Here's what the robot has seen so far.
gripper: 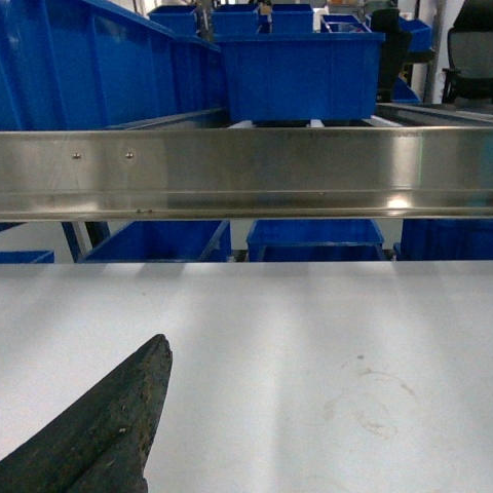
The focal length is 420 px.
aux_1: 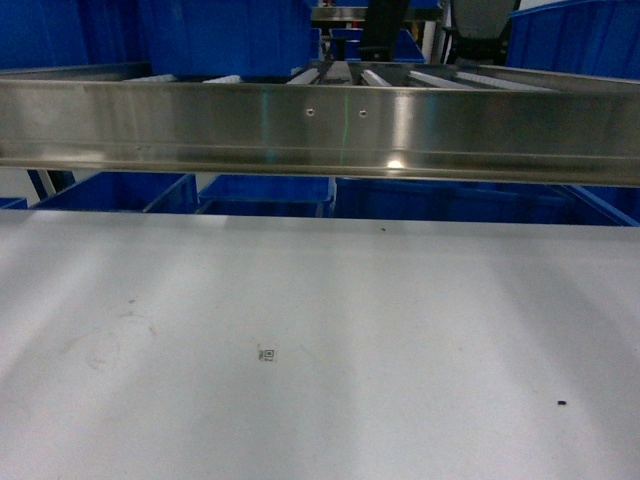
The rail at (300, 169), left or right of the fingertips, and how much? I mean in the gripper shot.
left 1.6 cm
